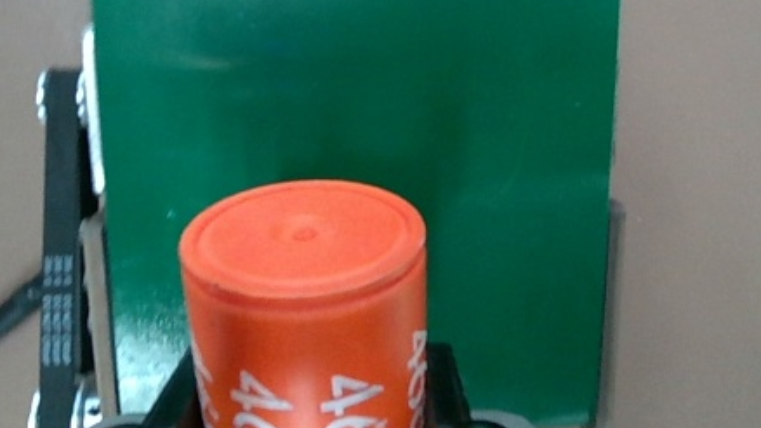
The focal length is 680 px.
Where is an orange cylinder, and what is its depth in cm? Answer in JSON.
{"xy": [306, 272], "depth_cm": 11.1}
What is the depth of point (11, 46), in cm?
24.8
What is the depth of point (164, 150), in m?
0.190
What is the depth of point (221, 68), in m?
0.187
